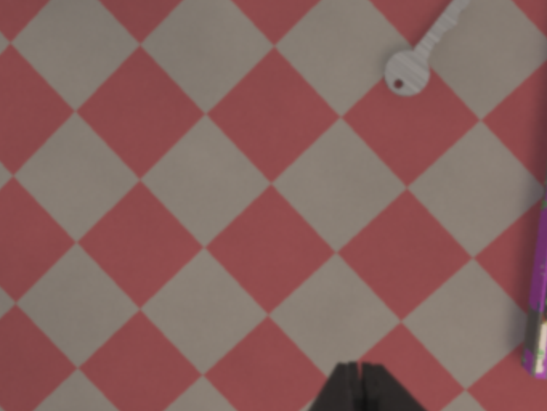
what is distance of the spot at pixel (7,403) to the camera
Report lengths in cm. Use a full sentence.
From the lens, the spot at pixel (7,403) is about 23.7 cm away.
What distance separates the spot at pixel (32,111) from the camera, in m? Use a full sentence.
In camera coordinates, the spot at pixel (32,111) has a depth of 0.223 m.
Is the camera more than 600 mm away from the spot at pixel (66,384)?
no
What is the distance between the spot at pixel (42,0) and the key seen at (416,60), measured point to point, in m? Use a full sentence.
The key seen at (416,60) lies at a distance from the spot at pixel (42,0) of about 0.162 m.
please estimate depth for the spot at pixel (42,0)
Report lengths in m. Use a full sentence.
The estimated depth of the spot at pixel (42,0) from the camera is 0.218 m.
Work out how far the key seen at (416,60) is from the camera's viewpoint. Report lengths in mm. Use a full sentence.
In camera coordinates, the key seen at (416,60) has a depth of 198 mm.
